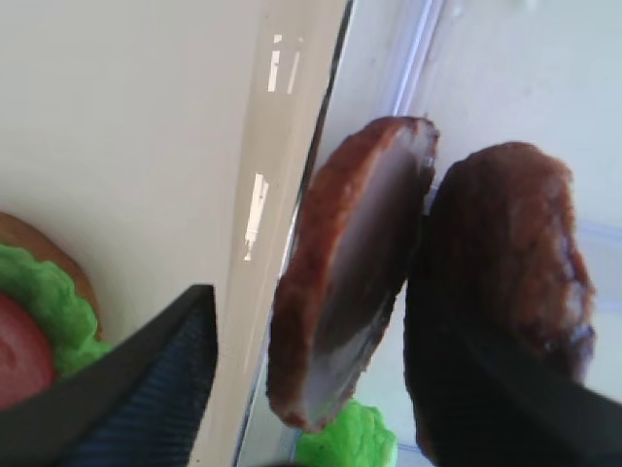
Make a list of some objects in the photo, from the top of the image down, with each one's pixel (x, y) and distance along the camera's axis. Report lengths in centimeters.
- green toy lettuce: [70, 324], 18.0 cm
- green toy lettuce: [359, 436], 20.0 cm

